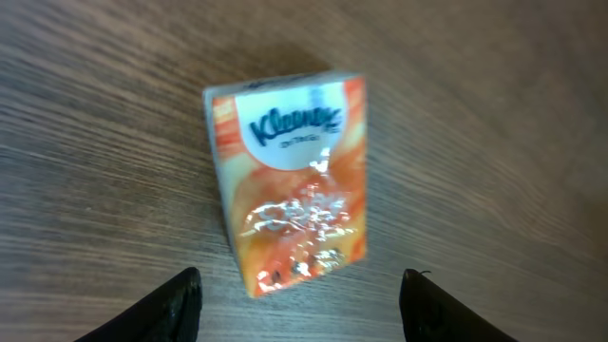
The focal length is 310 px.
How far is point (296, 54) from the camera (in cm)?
11.6
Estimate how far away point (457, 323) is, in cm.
6.2
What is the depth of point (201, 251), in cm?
12.6
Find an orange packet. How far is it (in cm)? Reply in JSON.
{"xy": [288, 126], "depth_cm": 9.6}
